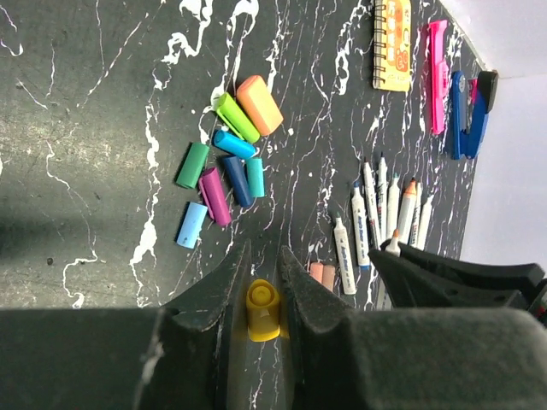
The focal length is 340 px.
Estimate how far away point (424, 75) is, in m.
0.473
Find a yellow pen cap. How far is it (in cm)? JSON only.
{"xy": [262, 309], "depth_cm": 11.4}
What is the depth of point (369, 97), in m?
0.377
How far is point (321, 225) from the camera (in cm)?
34.4
